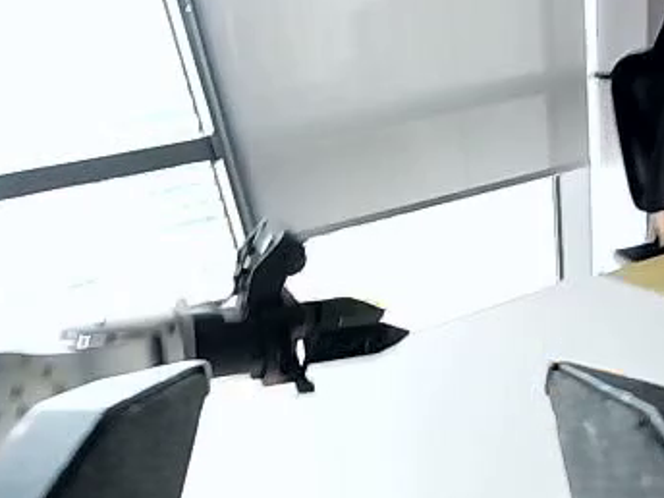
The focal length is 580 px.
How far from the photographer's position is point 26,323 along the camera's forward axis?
307 mm

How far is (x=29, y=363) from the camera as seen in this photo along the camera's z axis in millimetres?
284

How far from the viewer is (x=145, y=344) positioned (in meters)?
0.314

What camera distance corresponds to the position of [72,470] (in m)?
0.064

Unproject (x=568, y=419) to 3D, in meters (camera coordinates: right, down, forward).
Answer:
(0.037, 0.027, 0.087)

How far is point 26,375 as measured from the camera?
28.3 cm

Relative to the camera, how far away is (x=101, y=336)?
301 mm

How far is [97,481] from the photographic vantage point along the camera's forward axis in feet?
0.219

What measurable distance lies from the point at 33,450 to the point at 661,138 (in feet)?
4.248

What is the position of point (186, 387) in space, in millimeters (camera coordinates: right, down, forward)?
(-23, 22, 92)

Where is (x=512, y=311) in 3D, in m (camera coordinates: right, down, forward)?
(0.226, 0.078, 0.715)

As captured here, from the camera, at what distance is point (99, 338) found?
0.985 ft

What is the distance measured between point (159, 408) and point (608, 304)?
2.287 ft

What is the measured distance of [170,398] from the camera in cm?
8.6
